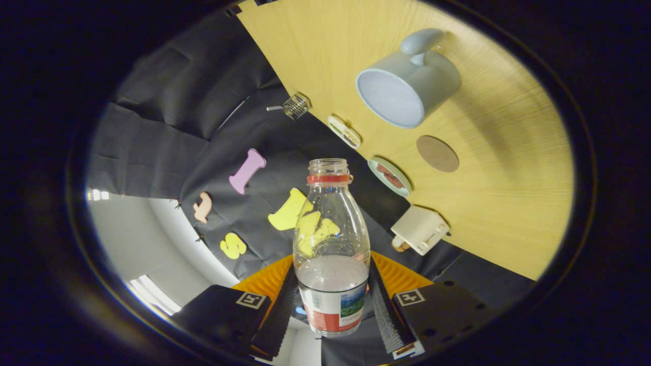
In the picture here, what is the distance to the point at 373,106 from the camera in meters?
0.151

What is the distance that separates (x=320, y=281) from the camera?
0.301 ft

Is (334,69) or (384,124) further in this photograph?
(384,124)

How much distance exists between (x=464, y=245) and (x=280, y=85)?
1.411m

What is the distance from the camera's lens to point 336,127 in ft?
1.951

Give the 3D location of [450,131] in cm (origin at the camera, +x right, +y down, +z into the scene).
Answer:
(17.6, -9.7, 18.1)

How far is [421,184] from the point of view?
1.541 feet

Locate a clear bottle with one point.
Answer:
(331, 254)

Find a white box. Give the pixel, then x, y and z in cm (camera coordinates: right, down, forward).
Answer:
(420,230), at (30.2, 15.6, 48.5)

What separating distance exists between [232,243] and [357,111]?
3.901 feet

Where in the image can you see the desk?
(508, 203)

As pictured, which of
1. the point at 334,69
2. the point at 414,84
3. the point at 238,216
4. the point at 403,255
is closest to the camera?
the point at 414,84

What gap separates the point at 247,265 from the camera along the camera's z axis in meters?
0.988

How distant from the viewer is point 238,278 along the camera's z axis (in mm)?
1023

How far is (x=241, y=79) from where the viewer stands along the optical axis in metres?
0.681

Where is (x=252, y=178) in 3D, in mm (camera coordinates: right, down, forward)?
(-456, -72, 901)

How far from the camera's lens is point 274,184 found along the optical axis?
878 mm

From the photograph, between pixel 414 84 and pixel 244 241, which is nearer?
pixel 414 84

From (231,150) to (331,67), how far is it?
0.919m

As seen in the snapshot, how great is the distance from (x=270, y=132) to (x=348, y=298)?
961 millimetres

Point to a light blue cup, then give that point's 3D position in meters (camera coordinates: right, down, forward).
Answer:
[407, 81], at (0.057, -0.092, 0.088)

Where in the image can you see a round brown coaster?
(438,153)
